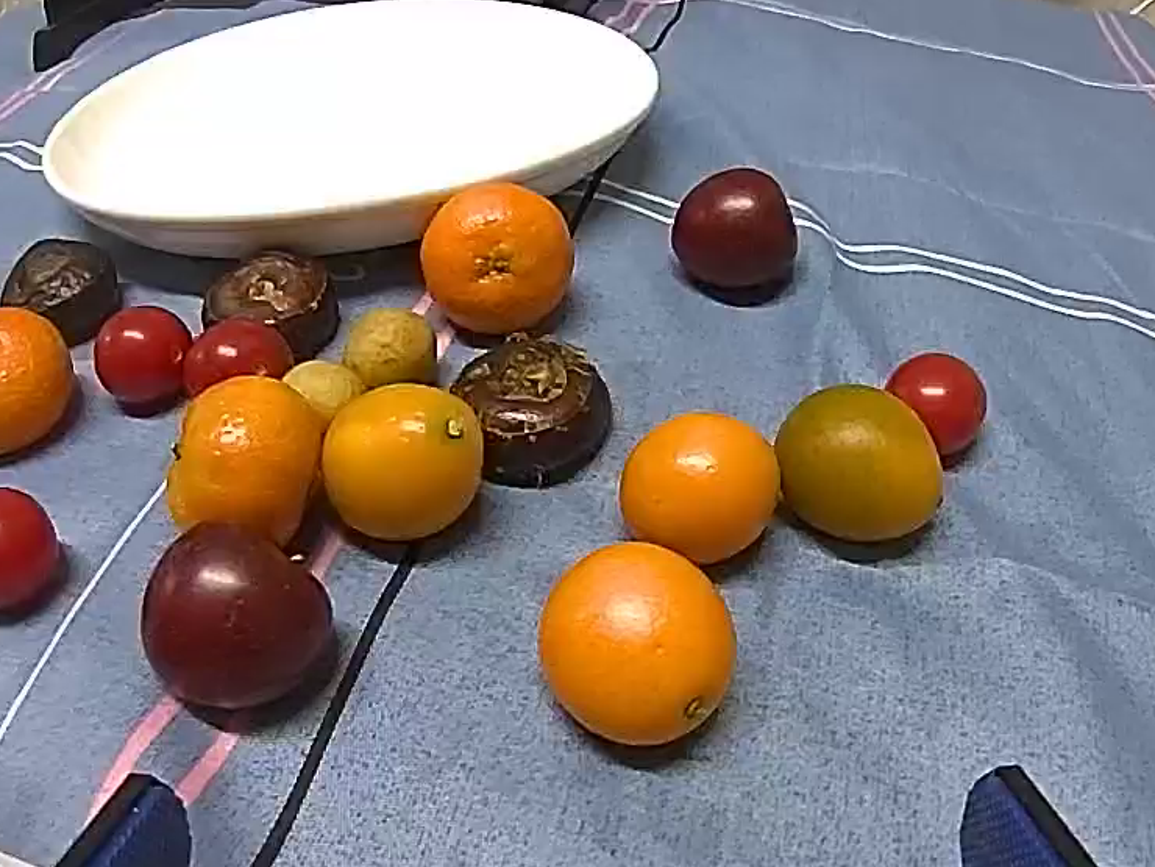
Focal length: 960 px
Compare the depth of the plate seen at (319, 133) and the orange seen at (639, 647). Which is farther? The plate is the more distant one.
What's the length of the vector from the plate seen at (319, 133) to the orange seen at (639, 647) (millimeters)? ~317 mm
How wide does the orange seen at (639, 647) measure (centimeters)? My estimate is 3.8 cm.
